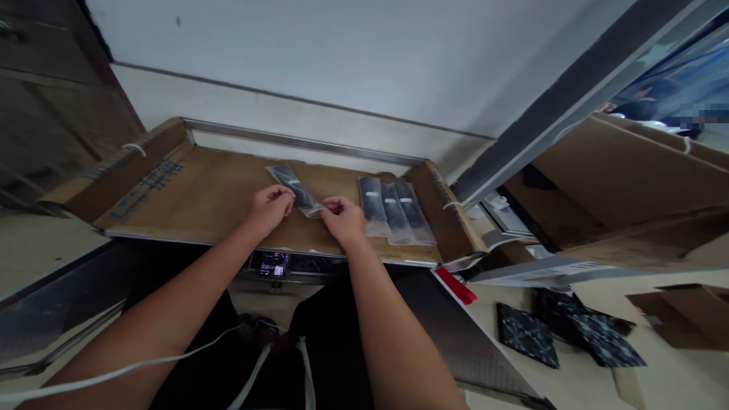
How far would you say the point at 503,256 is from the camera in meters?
1.368

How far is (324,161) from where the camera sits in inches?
22.53

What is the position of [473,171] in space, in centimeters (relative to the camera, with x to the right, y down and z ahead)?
(21.9, -9.5, 49.5)

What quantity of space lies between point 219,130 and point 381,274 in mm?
540

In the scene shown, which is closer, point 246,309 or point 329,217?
point 329,217

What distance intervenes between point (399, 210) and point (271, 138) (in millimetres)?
393

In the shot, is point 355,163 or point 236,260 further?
point 355,163

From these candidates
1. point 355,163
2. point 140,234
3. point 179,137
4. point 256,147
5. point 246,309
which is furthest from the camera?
point 246,309

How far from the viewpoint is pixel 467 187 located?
50.6 centimetres

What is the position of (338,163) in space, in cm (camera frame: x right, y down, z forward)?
(-7.9, -15.7, 58.5)

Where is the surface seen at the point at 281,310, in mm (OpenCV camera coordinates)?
(-337, 566, 800)

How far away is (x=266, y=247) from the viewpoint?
1.107 ft

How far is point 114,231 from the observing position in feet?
0.855

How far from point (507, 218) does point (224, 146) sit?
747 mm

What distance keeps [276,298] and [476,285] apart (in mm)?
1176

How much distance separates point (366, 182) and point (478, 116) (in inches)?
11.85

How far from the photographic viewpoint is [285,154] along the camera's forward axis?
1.730 feet

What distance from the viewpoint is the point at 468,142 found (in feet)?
1.883

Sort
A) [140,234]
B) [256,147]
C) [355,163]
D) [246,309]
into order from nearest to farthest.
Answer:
1. [140,234]
2. [256,147]
3. [355,163]
4. [246,309]

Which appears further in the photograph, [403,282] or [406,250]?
[403,282]

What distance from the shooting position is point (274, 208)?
0.316 meters

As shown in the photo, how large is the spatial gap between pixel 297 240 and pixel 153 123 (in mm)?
484

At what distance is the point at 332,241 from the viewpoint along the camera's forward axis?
0.391 meters
